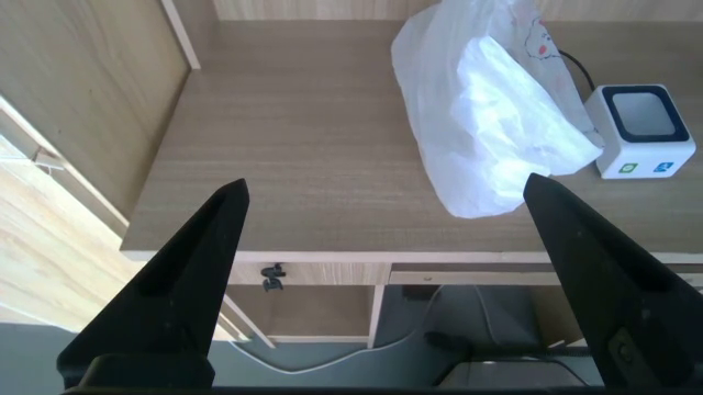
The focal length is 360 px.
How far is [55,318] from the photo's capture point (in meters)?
0.866

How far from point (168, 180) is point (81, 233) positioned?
13.2 cm

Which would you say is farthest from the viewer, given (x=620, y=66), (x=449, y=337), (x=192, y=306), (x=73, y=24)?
(x=449, y=337)

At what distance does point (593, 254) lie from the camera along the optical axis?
91 millimetres

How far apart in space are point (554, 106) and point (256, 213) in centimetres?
33.1

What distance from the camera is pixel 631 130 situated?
17.32 inches

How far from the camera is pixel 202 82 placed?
1.857ft

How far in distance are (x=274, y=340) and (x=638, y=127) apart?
2.905ft

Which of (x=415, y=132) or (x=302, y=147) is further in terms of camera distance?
(x=302, y=147)

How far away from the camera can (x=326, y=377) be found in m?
0.988

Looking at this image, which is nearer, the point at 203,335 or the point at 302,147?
the point at 203,335

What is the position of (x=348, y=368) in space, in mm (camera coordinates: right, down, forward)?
(-3, 441, 998)

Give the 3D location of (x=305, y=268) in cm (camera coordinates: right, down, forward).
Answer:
(-5.9, 8.1, 48.4)

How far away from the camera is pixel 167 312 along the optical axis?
3.10 inches

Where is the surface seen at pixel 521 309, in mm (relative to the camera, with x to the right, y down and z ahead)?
(510, 304, 1078)

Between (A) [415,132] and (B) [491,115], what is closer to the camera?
(B) [491,115]

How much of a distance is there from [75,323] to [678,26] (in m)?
1.440

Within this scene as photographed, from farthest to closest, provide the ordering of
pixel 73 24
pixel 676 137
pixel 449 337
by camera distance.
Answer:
1. pixel 449 337
2. pixel 676 137
3. pixel 73 24

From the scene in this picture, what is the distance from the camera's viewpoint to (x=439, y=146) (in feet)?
1.273

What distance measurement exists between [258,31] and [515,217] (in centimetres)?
53.2

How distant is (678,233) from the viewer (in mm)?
429

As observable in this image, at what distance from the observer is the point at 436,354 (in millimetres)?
1012

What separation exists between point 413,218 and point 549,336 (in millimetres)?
814
